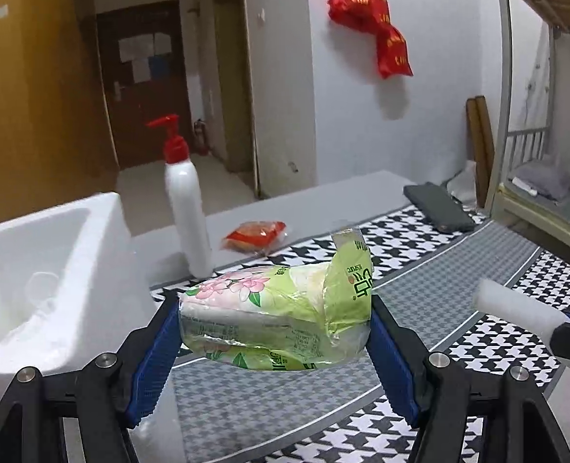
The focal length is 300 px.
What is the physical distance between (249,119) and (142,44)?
5.846 ft

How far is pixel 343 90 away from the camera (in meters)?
1.336

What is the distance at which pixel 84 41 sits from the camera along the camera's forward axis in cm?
189.4

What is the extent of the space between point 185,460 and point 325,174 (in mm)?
1450

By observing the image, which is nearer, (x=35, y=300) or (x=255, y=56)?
(x=35, y=300)

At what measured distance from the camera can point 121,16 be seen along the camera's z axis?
8.133 ft

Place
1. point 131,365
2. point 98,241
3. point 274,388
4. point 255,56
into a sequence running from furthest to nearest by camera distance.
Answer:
point 255,56, point 274,388, point 98,241, point 131,365

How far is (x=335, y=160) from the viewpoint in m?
1.497

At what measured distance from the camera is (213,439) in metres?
0.192

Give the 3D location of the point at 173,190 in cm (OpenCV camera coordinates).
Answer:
(-12.2, -4.4, 31.1)

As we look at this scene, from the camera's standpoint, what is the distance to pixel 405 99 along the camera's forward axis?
4.988 feet

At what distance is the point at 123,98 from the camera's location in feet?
9.795

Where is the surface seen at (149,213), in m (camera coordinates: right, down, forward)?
(-1.099, -0.141, 2.267)

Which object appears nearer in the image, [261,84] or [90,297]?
[90,297]

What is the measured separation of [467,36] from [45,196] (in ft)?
9.000

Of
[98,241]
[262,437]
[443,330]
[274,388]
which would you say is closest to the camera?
[98,241]

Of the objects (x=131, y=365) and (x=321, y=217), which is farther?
(x=321, y=217)

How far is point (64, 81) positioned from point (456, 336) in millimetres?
2172

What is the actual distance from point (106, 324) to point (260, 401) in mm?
156

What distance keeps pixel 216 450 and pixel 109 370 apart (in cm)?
17.5

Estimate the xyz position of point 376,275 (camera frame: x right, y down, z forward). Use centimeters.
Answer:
(11.3, 5.5, 35.8)

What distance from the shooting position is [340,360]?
10.2 centimetres

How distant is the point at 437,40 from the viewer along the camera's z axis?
56.23 inches
